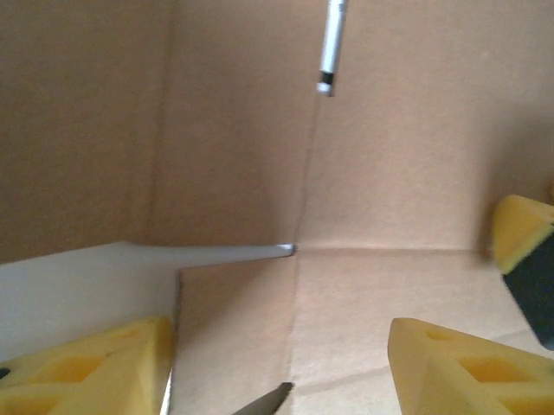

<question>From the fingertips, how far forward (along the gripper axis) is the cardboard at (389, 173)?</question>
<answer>Approximately 6.0 centimetres</answer>
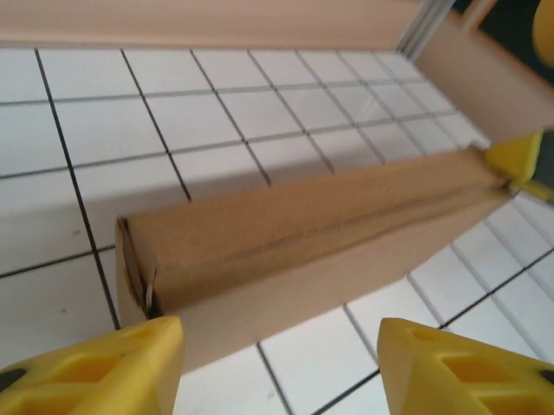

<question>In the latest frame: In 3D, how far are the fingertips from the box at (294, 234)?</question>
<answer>Approximately 6.7 centimetres</answer>
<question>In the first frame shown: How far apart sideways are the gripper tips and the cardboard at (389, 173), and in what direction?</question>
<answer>4.4 centimetres right</answer>
